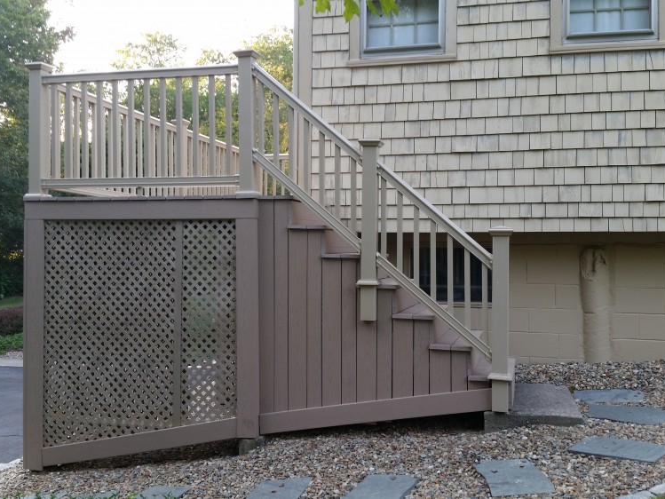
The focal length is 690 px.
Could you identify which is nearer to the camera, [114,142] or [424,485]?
[424,485]

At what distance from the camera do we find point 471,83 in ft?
19.9

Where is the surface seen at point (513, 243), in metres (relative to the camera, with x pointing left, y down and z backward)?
(-1.69, -0.05, -6.43)

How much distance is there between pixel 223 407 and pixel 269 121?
877 inches

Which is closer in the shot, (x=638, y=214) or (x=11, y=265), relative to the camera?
(x=638, y=214)

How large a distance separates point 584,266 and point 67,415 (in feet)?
14.8

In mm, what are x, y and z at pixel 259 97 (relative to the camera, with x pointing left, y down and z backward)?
(503, -1052, -4790)

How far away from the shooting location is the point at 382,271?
4.71 metres

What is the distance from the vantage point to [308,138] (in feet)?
15.7

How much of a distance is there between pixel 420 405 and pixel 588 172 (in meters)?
2.71

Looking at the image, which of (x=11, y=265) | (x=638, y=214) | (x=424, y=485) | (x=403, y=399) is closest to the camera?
(x=424, y=485)

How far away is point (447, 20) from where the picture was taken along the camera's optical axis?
606 cm

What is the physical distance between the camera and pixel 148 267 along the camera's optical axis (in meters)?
4.79

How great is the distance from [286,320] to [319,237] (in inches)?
23.8

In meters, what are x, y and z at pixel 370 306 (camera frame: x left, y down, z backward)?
(-0.25, 0.37, -4.52)

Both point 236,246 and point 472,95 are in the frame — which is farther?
point 472,95

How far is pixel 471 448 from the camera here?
13.3 feet

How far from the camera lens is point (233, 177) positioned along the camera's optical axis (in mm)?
4714

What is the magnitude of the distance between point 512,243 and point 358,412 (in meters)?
2.64

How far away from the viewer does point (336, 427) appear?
4785 millimetres

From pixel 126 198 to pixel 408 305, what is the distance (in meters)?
2.08

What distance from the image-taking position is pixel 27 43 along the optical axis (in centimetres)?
2151

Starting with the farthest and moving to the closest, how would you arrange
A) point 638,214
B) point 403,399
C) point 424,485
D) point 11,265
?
1. point 11,265
2. point 638,214
3. point 403,399
4. point 424,485
